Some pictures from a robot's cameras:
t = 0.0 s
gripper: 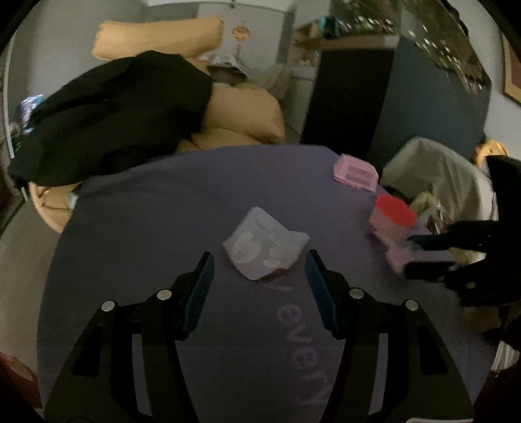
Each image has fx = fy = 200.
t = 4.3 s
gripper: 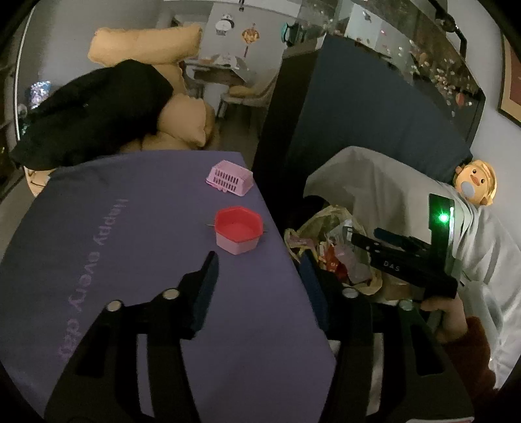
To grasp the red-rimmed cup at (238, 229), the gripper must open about 6.4 cm.
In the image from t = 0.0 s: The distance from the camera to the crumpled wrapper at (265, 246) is 19.6 cm.
